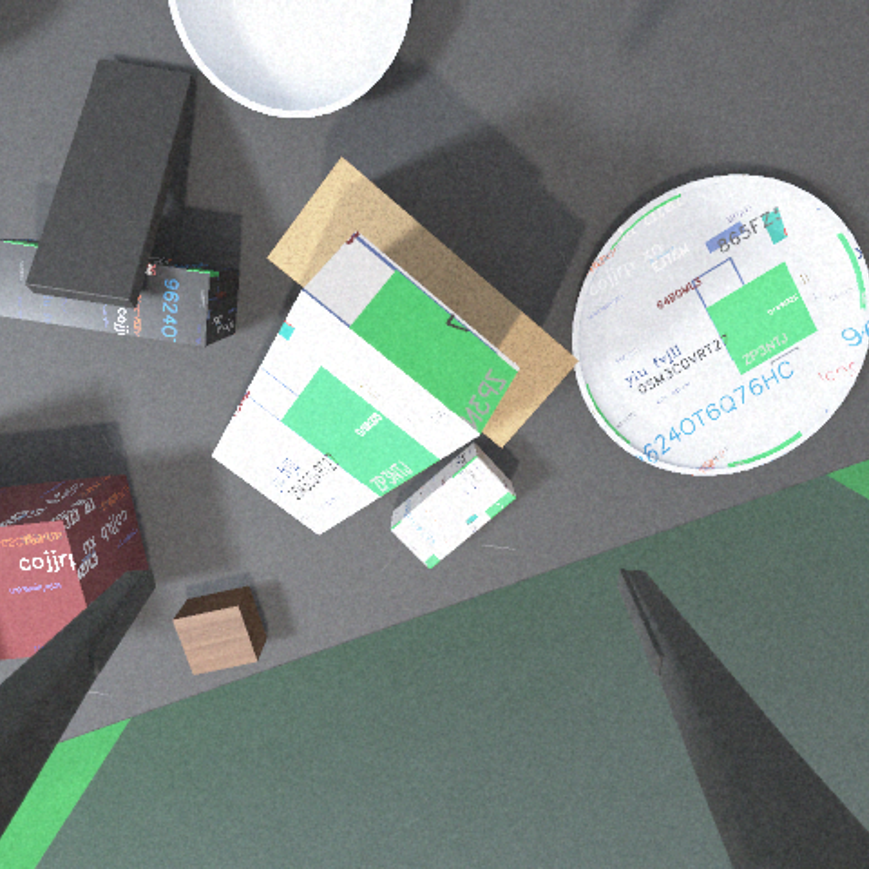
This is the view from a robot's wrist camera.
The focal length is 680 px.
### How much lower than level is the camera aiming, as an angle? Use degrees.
75°

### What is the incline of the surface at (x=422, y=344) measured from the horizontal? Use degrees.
42°

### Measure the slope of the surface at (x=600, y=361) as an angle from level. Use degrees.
20°

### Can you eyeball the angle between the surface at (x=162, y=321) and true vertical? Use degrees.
90°

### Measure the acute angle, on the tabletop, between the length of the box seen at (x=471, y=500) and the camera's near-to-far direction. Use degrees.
48°

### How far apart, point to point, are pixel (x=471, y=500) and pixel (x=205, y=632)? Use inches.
6.8 inches

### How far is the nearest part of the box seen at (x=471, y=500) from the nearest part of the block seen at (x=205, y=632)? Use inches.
3.9 inches

